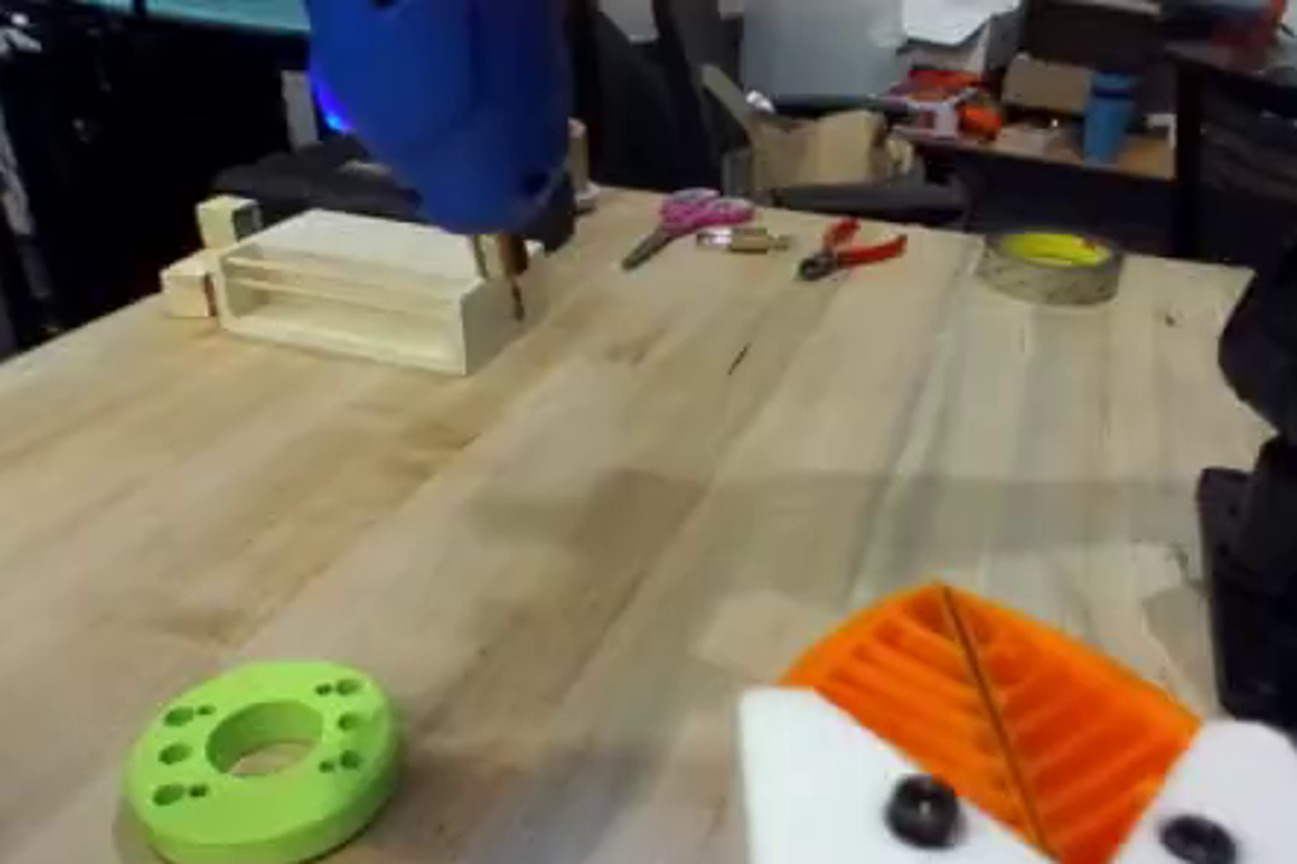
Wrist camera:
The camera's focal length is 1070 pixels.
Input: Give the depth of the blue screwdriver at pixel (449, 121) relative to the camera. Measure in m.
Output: 0.195 m or so.
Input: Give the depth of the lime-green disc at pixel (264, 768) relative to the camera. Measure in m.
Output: 0.375 m or so.
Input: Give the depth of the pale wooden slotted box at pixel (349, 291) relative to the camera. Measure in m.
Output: 0.677 m or so.
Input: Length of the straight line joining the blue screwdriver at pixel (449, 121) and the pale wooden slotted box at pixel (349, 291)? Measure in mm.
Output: It's about 517 mm.
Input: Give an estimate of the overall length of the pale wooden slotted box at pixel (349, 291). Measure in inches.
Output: It comes to about 7.8 in.
